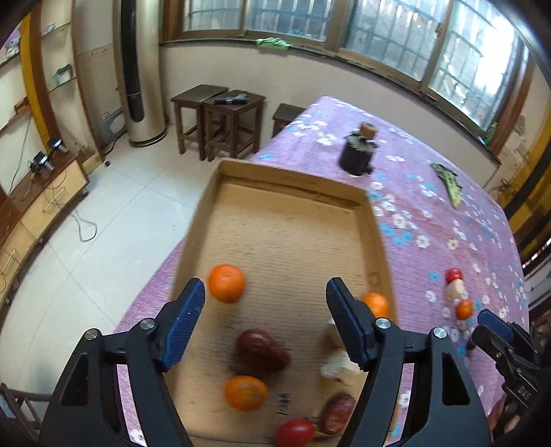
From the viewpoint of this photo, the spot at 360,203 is 277 millimeters away.
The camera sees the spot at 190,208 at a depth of 1223 millimeters.
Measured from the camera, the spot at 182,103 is 1146 millimeters away.
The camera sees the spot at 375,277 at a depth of 219 millimeters.
